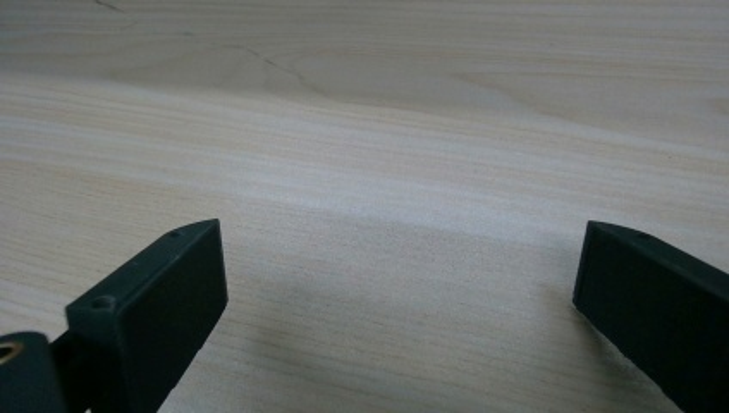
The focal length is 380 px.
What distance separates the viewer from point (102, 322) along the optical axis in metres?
0.056

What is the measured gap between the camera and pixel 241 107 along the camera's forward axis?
19.2cm

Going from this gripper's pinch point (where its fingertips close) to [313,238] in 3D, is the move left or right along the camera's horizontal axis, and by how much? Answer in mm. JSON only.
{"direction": "left", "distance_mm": 29}

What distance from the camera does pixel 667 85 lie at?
16.9cm

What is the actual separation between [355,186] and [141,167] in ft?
0.346

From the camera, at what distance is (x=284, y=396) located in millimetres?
119

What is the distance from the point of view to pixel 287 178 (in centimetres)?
16.5

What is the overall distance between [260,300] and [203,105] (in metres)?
0.115

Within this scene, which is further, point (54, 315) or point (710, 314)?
point (54, 315)

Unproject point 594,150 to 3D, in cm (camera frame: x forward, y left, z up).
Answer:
(15.4, -9.6, 2.3)

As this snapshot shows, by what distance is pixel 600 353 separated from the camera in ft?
0.378

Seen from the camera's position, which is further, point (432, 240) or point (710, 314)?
point (432, 240)

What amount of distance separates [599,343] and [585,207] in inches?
1.99

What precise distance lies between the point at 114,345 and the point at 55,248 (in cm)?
14.0

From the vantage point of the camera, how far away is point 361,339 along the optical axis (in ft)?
0.412

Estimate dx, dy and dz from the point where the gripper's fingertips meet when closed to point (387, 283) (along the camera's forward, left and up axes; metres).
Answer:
(0.023, 0.000, -0.021)

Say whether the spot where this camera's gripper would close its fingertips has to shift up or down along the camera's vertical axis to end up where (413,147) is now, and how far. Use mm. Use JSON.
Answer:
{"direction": "up", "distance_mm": 33}

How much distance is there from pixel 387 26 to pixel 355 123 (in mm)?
76

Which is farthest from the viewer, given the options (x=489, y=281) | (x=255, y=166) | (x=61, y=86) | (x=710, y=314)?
(x=61, y=86)

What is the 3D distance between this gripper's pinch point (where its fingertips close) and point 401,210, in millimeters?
38

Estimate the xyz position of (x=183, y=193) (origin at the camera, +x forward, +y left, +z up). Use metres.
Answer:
(0.167, 0.081, 0.006)

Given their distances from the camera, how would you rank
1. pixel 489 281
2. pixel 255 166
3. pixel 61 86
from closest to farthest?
pixel 489 281 → pixel 255 166 → pixel 61 86

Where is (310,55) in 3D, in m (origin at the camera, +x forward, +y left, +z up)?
(0.208, 0.030, 0.084)

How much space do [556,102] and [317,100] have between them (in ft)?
0.371

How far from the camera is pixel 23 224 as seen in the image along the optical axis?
16.9cm

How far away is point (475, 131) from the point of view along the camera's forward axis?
0.166 metres

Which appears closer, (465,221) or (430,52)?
(465,221)
